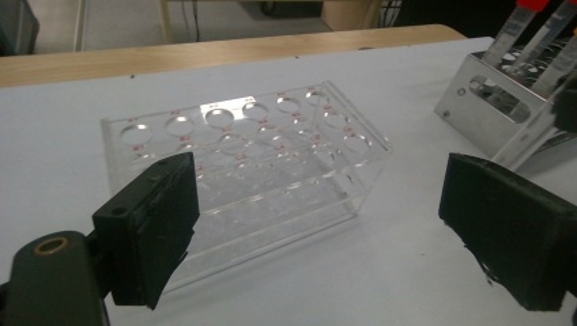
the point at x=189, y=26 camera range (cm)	189.8
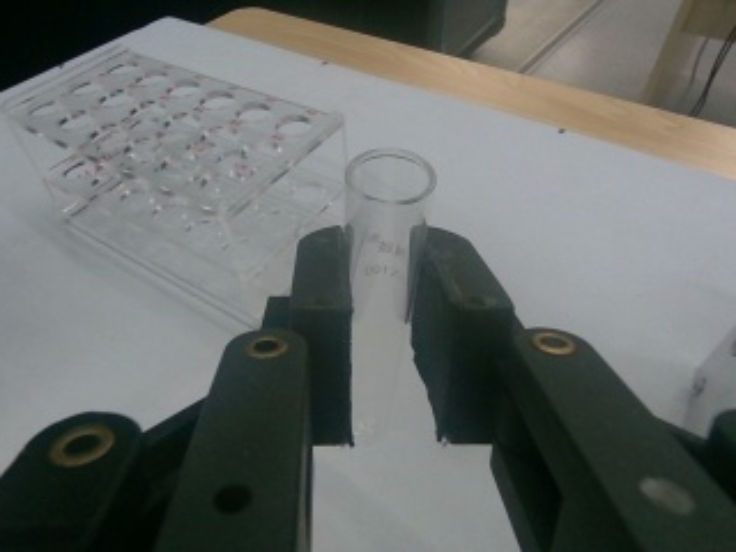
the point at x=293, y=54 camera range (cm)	42.8
